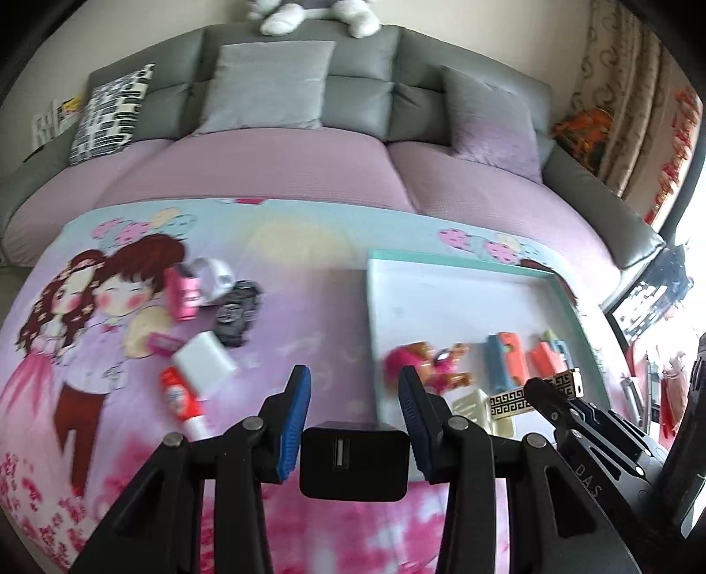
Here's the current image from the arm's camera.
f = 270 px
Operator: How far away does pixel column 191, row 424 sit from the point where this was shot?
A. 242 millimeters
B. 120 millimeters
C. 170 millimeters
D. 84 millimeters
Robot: C
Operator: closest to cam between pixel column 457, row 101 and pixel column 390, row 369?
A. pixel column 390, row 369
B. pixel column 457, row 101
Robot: A
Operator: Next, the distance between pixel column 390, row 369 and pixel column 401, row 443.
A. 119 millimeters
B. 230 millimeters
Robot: A
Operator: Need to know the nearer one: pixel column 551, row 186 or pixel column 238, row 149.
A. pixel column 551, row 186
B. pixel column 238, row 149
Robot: B
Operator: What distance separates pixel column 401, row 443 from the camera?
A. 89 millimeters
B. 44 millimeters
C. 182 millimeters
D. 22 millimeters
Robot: A
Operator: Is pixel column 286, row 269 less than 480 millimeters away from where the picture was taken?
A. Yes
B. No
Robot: A
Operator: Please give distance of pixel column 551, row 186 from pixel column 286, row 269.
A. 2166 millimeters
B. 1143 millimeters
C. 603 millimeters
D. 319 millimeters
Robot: B
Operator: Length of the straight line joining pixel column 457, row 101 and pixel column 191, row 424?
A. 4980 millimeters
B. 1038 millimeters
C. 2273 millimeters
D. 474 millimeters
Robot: B
